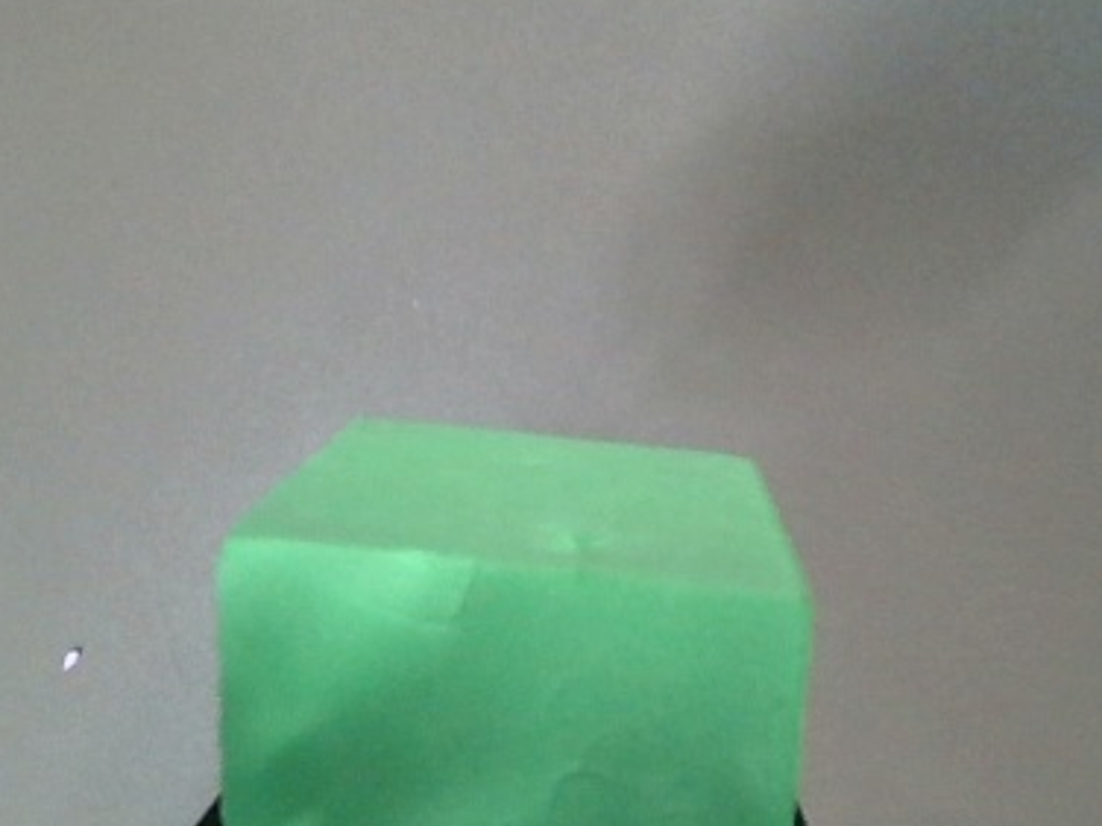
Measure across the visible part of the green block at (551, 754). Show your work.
Real span ≈ 6.0 cm
Opposite edges: (224, 754), (798, 754)
Span in pixels = 798 − 224 = 574 px
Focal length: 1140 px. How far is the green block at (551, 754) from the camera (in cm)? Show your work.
Depth = focal length × real span / span in pixels = 1140 × 6.0 / 574 = 11.9 cm
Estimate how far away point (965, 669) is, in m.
0.341
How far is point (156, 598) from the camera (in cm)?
36.5
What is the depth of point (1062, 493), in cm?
32.8
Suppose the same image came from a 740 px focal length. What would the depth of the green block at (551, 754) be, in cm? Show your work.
Depth = focal length × real span / span in pixels = 740 × 6.0 / 574 = 7.7 cm
